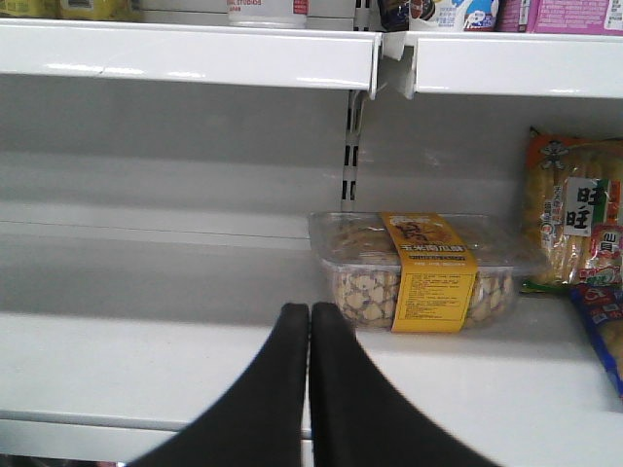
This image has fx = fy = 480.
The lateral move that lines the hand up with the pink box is 17 cm to the right.
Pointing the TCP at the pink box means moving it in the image up.
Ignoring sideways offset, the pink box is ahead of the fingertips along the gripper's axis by 25 cm.
